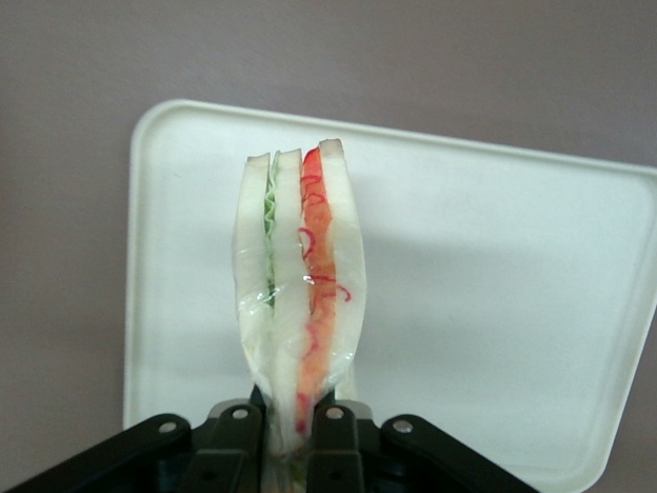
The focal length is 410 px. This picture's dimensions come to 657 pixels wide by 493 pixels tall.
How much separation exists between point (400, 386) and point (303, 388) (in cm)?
20.5

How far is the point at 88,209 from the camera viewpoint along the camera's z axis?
28.0 centimetres

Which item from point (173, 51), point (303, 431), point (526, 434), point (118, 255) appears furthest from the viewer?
point (526, 434)

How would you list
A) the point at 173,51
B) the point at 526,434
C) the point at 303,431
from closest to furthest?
the point at 303,431 < the point at 173,51 < the point at 526,434

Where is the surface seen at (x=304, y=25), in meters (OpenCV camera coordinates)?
(-0.015, -0.142, 0.263)

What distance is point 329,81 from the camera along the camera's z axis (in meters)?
0.27

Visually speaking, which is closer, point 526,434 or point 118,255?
point 118,255

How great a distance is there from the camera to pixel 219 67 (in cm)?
26.6

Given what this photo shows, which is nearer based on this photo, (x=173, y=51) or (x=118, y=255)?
(x=173, y=51)

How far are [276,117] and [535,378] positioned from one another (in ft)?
0.91

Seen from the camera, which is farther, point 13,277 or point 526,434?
point 526,434

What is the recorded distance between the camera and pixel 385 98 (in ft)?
0.90

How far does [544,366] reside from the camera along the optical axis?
31.4 cm

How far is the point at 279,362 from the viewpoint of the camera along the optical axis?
13.2cm

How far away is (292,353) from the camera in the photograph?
0.13 m

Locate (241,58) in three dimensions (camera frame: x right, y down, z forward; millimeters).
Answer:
(-56, -122, 265)

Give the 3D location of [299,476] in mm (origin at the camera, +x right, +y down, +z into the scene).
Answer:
(-8, 66, 116)

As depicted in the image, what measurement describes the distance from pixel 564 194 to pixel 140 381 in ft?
1.11

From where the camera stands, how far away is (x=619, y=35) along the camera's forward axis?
27.0cm

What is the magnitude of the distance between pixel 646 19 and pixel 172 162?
0.33 metres

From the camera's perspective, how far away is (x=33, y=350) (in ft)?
0.98

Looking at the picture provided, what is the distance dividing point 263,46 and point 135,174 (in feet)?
0.39

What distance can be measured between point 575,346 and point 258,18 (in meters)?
0.33
